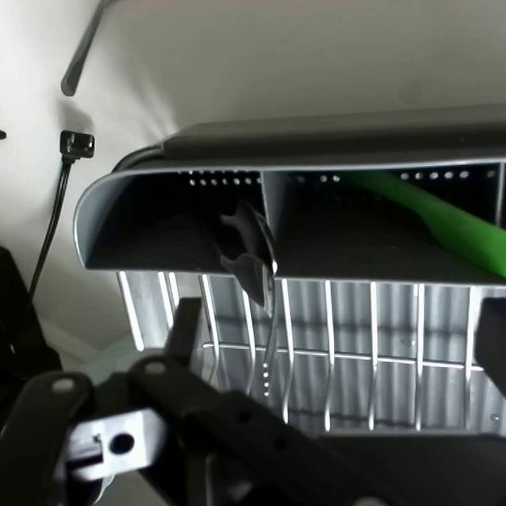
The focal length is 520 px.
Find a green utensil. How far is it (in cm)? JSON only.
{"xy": [504, 254], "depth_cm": 20.1}
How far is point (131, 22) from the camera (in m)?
0.369
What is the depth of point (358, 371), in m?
0.385
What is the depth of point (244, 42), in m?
0.350
